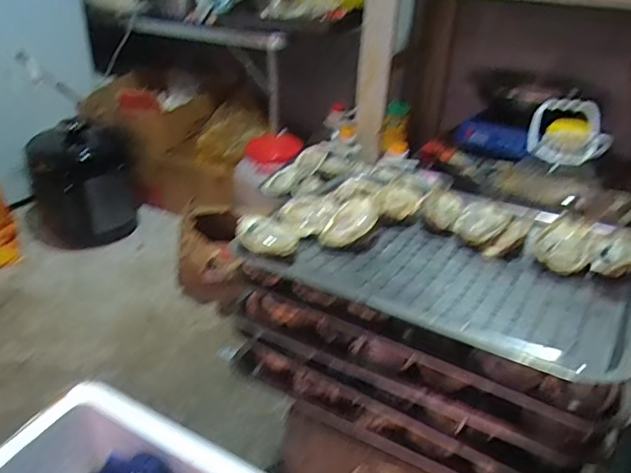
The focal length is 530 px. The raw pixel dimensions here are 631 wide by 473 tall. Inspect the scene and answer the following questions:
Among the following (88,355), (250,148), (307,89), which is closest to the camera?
(88,355)

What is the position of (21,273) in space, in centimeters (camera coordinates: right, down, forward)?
(-79.0, 10.1, 137.9)

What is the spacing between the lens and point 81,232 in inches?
57.70

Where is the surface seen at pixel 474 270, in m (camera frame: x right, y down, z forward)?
(0.169, 0.036, 0.572)

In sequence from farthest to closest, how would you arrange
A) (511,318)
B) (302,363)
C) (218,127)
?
(218,127), (302,363), (511,318)

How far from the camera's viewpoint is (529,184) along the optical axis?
1.288 metres

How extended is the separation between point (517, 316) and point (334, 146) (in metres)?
0.910

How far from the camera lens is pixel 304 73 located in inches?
68.51

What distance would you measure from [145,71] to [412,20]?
1018 millimetres

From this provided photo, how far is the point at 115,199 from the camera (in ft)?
4.878

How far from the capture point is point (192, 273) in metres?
1.226

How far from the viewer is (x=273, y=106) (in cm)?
161.2

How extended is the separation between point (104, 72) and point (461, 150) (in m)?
1.232

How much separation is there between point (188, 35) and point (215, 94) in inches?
22.87

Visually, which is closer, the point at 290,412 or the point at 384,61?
the point at 290,412

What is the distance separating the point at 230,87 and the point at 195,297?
3.535 ft

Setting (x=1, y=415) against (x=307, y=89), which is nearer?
(x=1, y=415)

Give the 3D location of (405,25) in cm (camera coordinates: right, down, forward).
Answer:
(26.9, -63.7, 160.4)

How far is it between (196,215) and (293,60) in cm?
70.0

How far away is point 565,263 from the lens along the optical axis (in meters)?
0.568

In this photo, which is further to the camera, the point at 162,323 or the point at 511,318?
the point at 162,323

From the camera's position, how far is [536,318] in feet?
1.607

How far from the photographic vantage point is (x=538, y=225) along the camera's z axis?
639 mm
